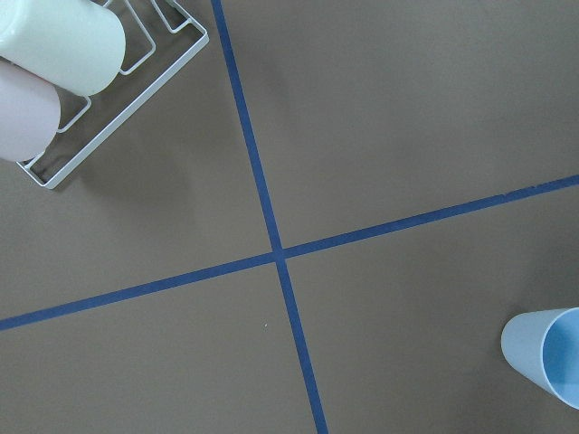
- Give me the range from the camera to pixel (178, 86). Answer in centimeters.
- 43.6 centimeters
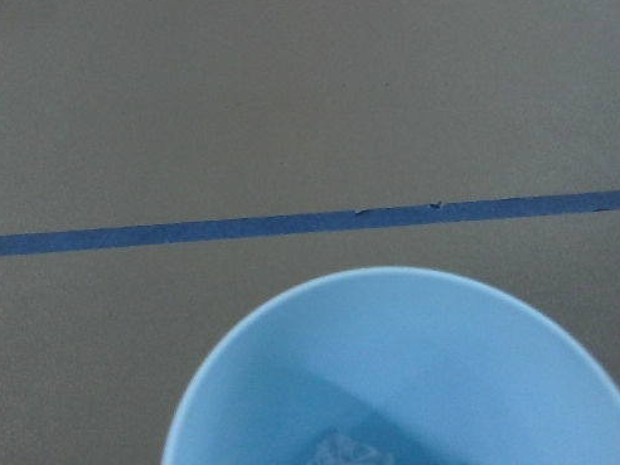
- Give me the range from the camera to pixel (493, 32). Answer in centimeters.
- 30.7 centimeters
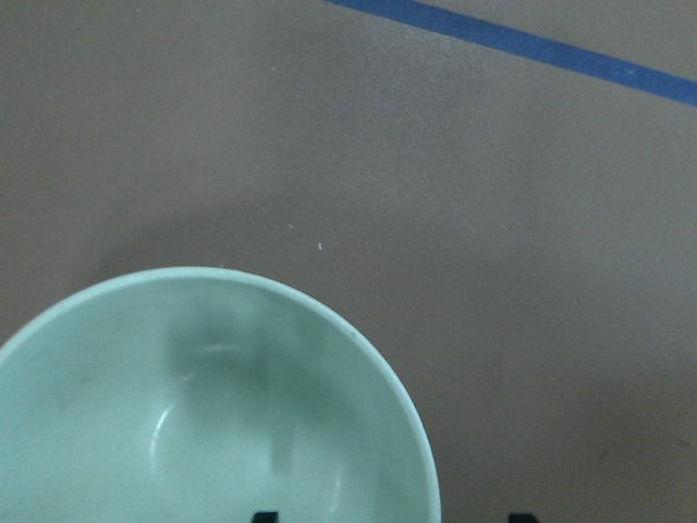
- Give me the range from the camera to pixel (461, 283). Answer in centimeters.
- 19.5 centimeters
